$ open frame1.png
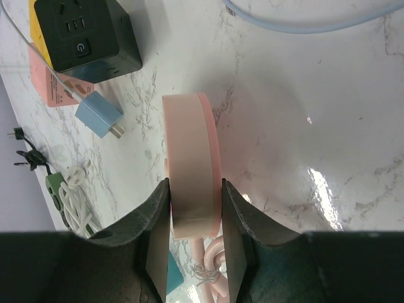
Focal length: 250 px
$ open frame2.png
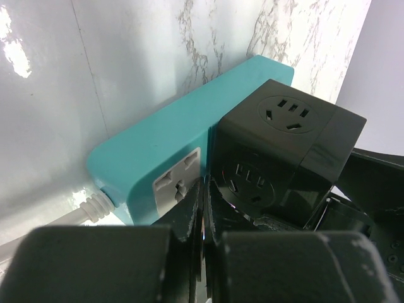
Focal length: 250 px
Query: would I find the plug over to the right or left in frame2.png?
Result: right
